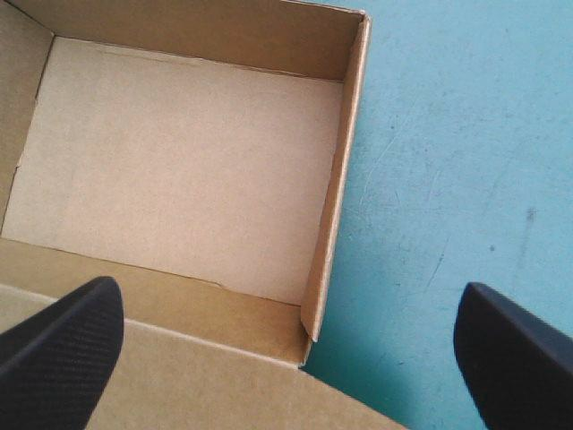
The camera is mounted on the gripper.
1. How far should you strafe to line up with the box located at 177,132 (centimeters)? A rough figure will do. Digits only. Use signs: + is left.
9
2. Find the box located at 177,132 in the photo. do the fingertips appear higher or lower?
lower
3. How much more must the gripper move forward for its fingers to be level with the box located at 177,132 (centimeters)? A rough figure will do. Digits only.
26
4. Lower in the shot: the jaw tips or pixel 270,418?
pixel 270,418
